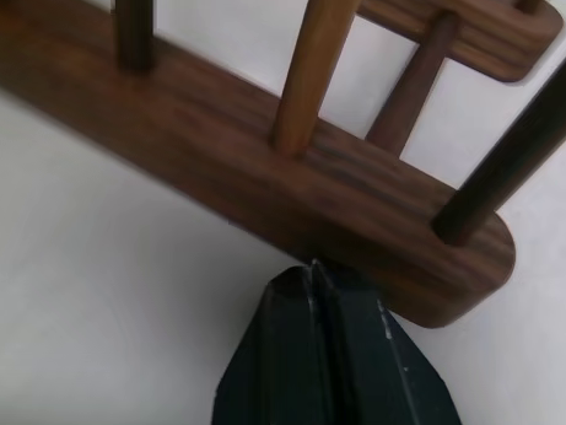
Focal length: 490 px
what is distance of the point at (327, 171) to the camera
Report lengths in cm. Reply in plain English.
The distance from the camera to the point at (327, 171) is 10.0 cm.

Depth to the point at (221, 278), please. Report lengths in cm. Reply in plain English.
From the viewpoint of this photo, the point at (221, 278) is 9.3 cm away.

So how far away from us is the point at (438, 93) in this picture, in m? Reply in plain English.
The camera is separated from the point at (438, 93) by 0.163 m.

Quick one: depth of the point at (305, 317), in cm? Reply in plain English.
The point at (305, 317) sits 7.0 cm from the camera.

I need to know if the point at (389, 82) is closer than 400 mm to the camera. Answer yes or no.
Yes.

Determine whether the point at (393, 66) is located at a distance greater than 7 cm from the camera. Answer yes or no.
Yes.

